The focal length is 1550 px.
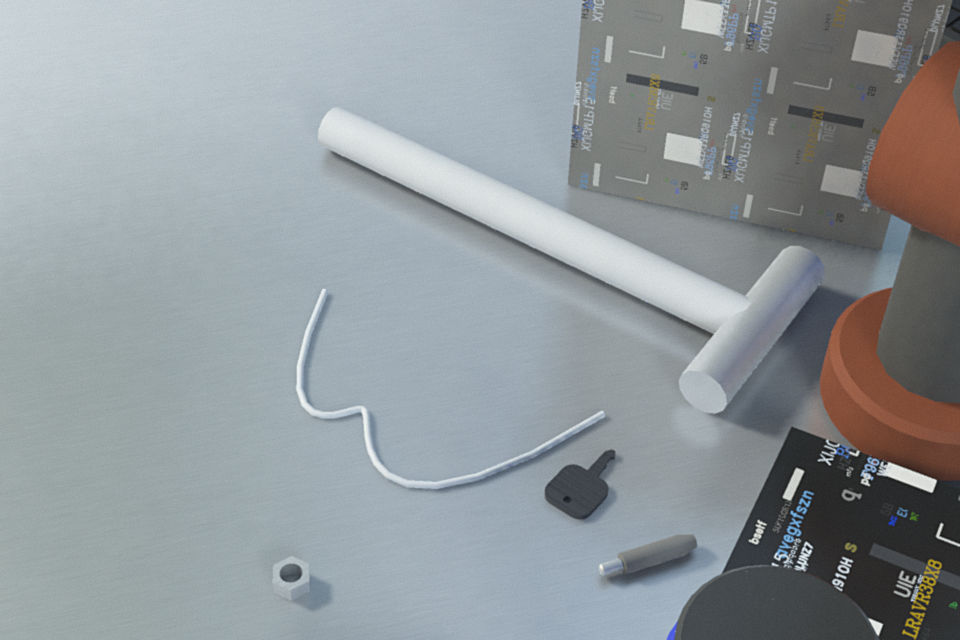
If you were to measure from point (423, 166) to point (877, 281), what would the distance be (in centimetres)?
25.7

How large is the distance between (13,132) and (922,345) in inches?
21.01

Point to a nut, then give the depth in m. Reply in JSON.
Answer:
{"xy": [289, 569], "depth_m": 0.699}

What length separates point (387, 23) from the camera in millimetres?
998

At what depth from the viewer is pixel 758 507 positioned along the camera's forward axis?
70.3 cm

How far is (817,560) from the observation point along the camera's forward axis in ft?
2.241

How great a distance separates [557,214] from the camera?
0.836 meters

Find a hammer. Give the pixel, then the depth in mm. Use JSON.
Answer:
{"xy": [603, 256], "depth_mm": 819}

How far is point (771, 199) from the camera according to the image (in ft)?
2.805

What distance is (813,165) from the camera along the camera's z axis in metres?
0.831

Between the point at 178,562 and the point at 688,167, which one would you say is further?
the point at 688,167

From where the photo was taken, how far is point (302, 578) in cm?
69.0

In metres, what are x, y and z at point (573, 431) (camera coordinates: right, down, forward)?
(0.046, 0.055, 0.759)

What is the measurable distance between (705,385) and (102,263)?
1.086 feet

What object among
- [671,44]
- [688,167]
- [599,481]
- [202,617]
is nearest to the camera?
[202,617]

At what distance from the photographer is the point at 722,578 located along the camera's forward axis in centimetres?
53.2

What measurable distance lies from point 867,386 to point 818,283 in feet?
0.306

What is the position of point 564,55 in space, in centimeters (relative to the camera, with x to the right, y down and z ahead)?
(5.3, -16.7, 97.8)

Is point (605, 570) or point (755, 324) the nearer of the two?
point (605, 570)
